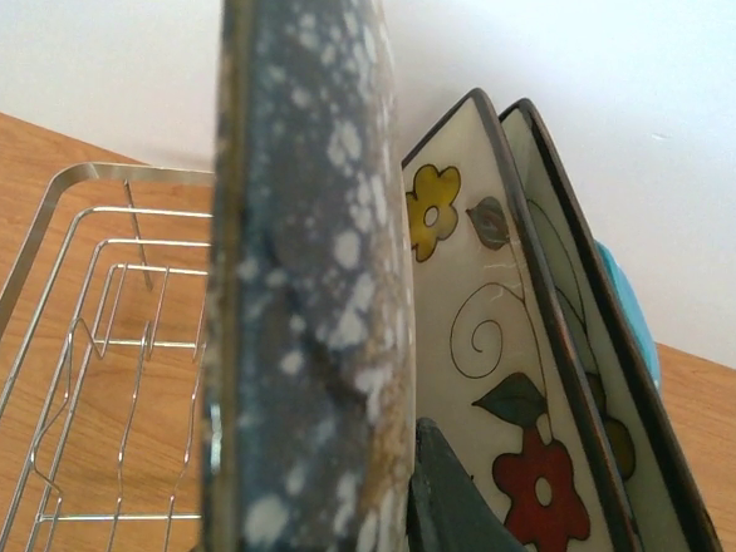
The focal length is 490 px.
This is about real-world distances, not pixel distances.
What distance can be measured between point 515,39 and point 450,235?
0.422 feet

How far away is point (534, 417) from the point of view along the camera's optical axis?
0.528 ft

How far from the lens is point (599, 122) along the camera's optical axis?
0.299 metres

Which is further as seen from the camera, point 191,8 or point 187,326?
point 187,326

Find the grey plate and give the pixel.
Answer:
[309,287]

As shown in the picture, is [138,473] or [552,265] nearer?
[552,265]

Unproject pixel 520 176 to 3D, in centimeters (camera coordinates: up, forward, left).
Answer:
(4.3, 21.3, -6.6)

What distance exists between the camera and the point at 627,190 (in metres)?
0.330

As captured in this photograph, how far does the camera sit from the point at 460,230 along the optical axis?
228 millimetres

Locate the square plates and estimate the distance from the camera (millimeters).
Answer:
(491, 349), 189 millimeters

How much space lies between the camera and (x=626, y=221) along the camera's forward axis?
35.1 cm

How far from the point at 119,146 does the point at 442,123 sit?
33.4cm

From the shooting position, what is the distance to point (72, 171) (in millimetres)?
298

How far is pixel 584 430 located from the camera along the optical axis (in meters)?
0.140

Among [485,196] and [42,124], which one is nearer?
[485,196]

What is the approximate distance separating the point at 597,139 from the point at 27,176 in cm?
45.8

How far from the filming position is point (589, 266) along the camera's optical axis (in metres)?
0.172

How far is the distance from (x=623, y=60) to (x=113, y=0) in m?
0.327

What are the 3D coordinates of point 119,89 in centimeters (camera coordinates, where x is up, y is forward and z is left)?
(15.0, 38.9, 20.0)
